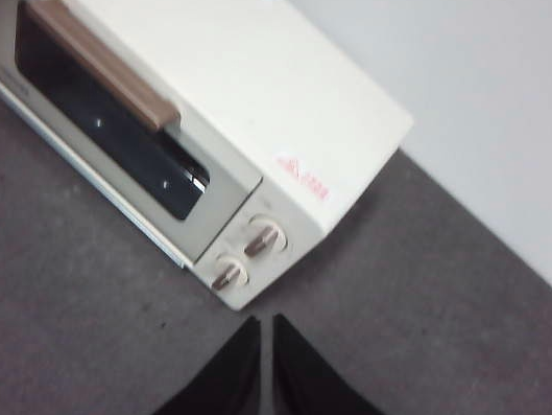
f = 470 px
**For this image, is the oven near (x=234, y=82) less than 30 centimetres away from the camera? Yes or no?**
no

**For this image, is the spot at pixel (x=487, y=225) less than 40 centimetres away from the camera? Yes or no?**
no

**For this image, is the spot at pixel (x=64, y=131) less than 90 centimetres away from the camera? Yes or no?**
yes

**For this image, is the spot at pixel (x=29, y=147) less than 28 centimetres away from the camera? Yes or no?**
no

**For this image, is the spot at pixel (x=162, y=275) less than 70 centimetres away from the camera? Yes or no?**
yes

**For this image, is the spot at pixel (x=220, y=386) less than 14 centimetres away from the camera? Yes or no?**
yes

